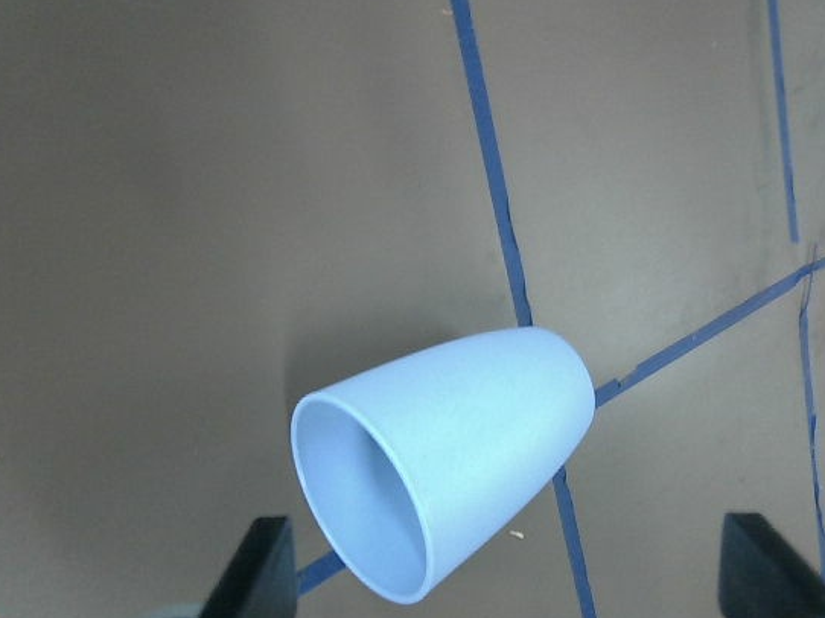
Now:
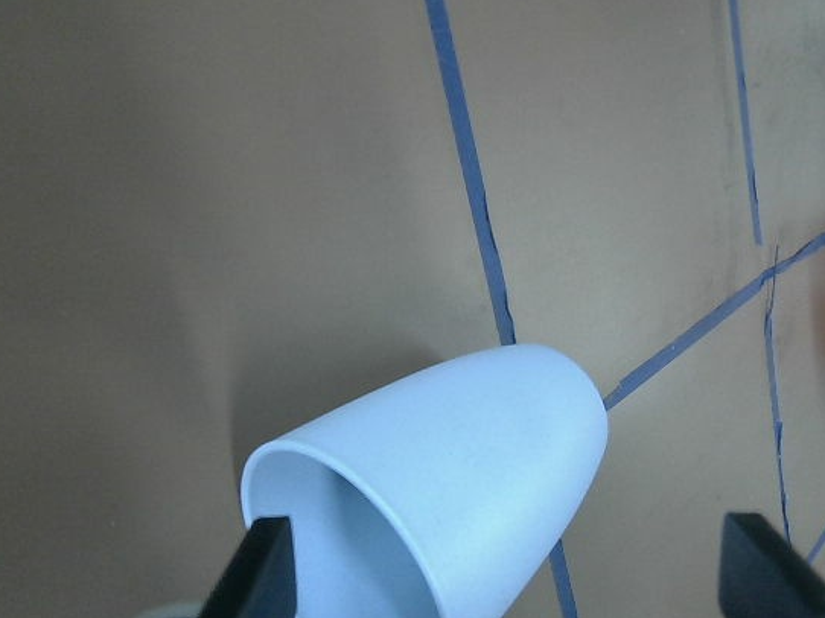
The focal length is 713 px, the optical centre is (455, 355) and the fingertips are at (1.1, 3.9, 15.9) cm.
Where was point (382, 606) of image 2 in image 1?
[394, 527]
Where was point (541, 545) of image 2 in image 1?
[519, 489]
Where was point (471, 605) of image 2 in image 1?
[452, 527]
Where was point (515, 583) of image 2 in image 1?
[493, 517]
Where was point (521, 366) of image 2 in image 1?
[518, 345]
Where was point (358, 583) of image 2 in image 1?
[375, 508]
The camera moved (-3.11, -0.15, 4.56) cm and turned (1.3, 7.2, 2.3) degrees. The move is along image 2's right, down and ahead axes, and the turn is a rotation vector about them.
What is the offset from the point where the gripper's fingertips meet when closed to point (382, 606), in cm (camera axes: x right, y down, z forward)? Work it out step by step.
Match in image 1: (394, 527)
Lens distortion: small
Without the rotation = (394, 527) rotated by (-1.3, -7.2, -2.3) degrees = (309, 552)
Parallax in x = 309 − 382 = -73 px
Pixels from centre = 309 − 455 = -146 px
Depth = (focal length × move right − pixels from centre × move ahead) ÷ parallax = (713 × (-3.11) − (-146) × 4.56) ÷ (-73) = (-2217.43 − (-665.76)) ÷ (-73) = -1551.67 ÷ (-73) = 21.3 cm
Right of the camera = (x − centre x) × depth ÷ focal length = (382 − 455) × 21.3 ÷ 713 = -2.2 cm
Down from the camera = (y − centre y) × depth ÷ focal length = (606 − 355) × 21.3 ÷ 713 = 7.5 cm
From the fingertips = (right, down, depth) − fingertips = (-2.2, 7.5, 21.3) − (1.1, 3.9, 15.9) = (-3.3, 3.6, 5.4) cm
Would the fingertips close on that exact spot? no
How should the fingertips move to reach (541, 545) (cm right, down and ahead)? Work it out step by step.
Match in image 1: (519, 489)
Lens distortion: small
Without the rotation = (519, 489) rotated by (-1.3, -7.2, -2.3) degrees = (435, 504)
Parallax in x = 435 − 541 = -106 px
Pixels from centre = 435 − 455 = -20 px
Depth = (focal length × move right − pixels from centre × move ahead) ÷ parallax = (713 × (-3.11) − (-20) × 4.56) ÷ (-106) = (-2217.43 − (-91.2)) ÷ (-106) = -2126.23 ÷ (-106) = 20.1 cm
Right of the camera = (x − centre x) × depth ÷ focal length = (541 − 455) × 20.1 ÷ 713 = 2.4 cm
Down from the camera = (y − centre y) × depth ÷ focal length = (545 − 355) × 20.1 ÷ 713 = 5.4 cm
From the fingertips = (right, down, depth) − fingertips = (2.4, 5.4, 20.1) − (1.1, 3.9, 15.9) = (1.3, 1.5, 4.2) cm
Would the fingertips close on that exact spot? no
